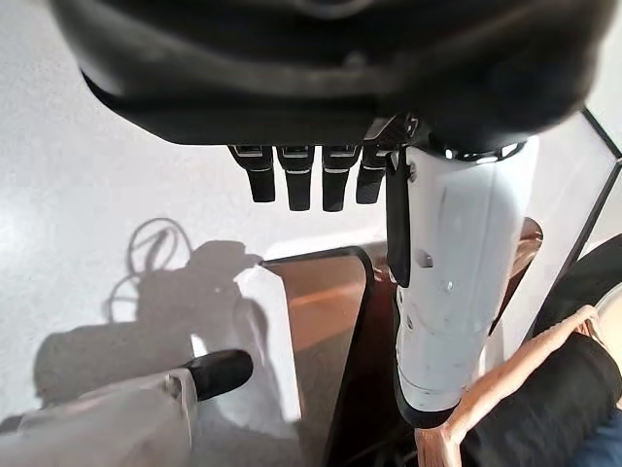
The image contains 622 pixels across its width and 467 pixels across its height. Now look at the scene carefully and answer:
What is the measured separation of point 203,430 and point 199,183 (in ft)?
1.304

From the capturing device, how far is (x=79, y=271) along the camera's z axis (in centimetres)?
45.7

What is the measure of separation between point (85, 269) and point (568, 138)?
164.3cm

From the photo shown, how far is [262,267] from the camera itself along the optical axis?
581 mm

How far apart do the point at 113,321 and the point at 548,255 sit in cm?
116.9

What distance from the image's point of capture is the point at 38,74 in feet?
1.663

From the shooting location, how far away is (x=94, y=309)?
45.3 centimetres

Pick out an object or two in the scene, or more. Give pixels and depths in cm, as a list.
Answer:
- black cloth (554,399): 26.0 cm
- brown box (326,322): 60.6 cm

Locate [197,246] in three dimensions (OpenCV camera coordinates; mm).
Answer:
(-208, 29, 540)

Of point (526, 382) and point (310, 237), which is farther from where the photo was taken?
point (310, 237)

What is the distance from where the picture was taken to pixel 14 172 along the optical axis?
1.496 feet

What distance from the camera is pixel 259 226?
0.602 metres

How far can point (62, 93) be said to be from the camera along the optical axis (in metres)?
0.514

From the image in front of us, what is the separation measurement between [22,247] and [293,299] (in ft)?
1.338

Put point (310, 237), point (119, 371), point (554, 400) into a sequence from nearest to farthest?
point (554, 400) → point (119, 371) → point (310, 237)

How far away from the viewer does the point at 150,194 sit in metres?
0.529

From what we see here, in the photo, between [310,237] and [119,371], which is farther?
[310,237]

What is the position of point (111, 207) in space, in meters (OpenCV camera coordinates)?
(-0.327, -0.034, 0.497)
